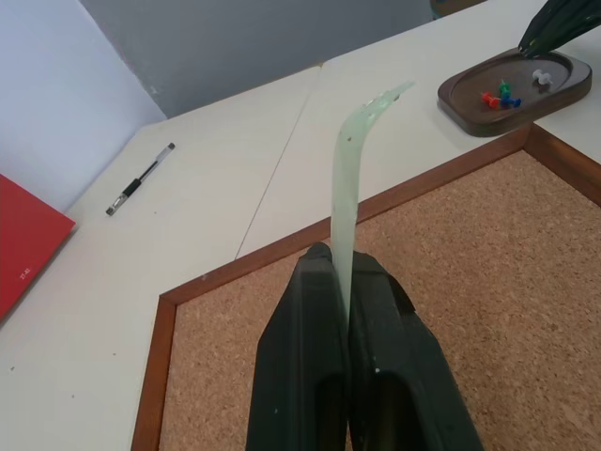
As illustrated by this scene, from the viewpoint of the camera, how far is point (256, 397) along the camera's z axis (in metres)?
0.058

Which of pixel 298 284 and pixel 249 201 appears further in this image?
pixel 249 201

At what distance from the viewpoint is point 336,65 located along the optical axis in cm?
50.9

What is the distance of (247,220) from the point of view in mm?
330

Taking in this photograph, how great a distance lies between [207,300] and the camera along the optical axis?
262 millimetres

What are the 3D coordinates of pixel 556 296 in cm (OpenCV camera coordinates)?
(11.2, 3.0, 16.0)

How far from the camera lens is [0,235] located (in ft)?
1.427

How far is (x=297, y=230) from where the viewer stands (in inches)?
11.29

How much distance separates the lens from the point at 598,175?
7.48 inches

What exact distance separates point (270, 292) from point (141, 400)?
101 mm

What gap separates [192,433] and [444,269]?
0.520 ft

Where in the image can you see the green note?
(346, 178)

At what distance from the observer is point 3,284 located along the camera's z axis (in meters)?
0.422

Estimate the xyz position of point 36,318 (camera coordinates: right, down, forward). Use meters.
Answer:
(-0.278, 0.095, 0.384)

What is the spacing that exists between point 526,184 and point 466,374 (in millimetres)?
119

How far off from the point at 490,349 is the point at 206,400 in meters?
0.148

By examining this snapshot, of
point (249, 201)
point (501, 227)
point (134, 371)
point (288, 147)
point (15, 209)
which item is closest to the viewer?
point (501, 227)

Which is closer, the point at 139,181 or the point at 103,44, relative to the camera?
the point at 139,181
